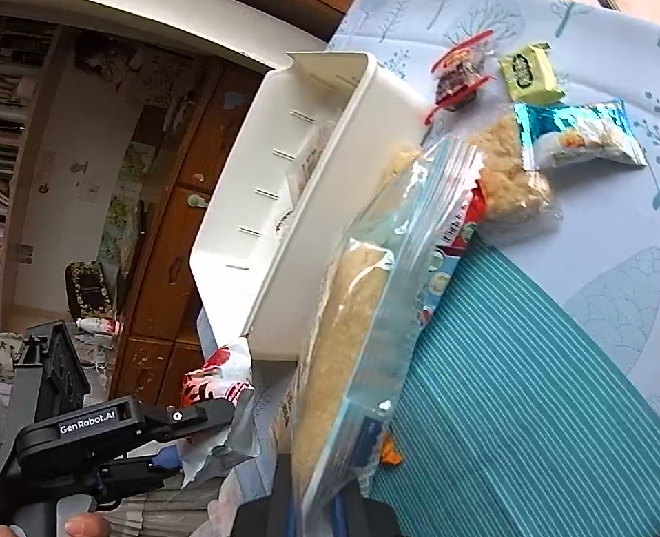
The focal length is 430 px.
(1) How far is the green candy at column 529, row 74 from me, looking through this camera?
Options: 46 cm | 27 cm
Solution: 27 cm
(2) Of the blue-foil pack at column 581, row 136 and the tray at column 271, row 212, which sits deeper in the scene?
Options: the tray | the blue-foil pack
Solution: the tray
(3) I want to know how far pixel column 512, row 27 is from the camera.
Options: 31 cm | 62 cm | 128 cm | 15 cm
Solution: 31 cm
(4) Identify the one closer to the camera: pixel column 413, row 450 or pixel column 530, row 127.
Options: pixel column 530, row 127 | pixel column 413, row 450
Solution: pixel column 530, row 127
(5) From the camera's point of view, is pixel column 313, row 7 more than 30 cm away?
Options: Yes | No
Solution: Yes
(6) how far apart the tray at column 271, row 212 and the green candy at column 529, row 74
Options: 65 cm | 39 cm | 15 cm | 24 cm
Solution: 39 cm
